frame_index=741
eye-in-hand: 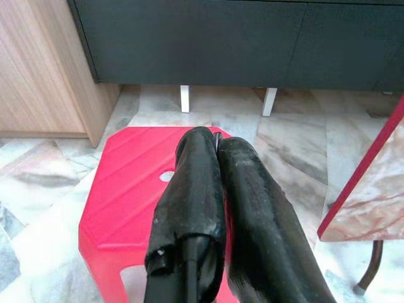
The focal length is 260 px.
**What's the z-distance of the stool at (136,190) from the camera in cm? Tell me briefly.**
About 41.7 centimetres from the camera.

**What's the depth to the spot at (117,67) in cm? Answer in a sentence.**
I'd say 99.2 centimetres.

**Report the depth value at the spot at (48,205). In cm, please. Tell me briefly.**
Estimated at 89.9 centimetres.

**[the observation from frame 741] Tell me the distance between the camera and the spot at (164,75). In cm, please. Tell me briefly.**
Roughly 101.6 centimetres from the viewpoint.

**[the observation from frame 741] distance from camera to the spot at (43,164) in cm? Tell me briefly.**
Close to 102.3 centimetres.

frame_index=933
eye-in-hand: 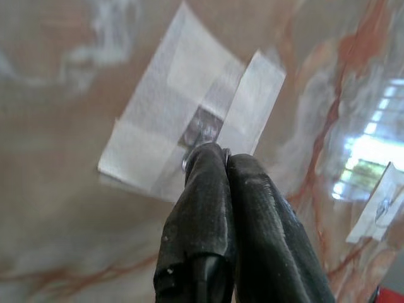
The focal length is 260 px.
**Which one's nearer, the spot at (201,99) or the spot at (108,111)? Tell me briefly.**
Should be the spot at (108,111).

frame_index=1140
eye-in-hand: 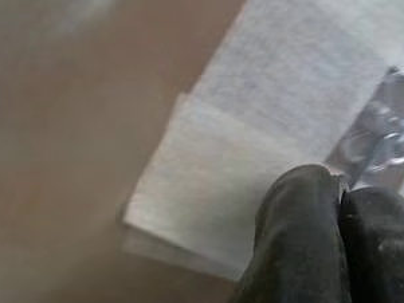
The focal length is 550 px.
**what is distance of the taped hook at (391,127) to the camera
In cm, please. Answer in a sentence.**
That's 11.0 centimetres.

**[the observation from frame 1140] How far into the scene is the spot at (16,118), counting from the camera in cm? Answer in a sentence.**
That's 8.6 centimetres.

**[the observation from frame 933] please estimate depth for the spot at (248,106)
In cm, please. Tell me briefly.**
Maybe 15.0 centimetres.

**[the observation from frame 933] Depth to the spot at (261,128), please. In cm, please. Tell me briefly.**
16.3 centimetres, roughly.

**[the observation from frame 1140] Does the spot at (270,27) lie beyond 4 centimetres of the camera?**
Yes

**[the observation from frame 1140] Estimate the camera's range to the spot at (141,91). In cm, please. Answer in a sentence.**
It's 9.0 centimetres away.

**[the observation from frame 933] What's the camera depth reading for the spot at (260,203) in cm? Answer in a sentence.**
The depth is 6.1 centimetres.

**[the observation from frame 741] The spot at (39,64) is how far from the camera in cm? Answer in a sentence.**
It's roughly 81.3 centimetres from the lens.

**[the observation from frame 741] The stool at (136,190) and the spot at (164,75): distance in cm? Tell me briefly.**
approx 69.8 centimetres

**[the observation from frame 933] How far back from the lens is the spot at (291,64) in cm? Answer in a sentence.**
It's 15.7 centimetres away.

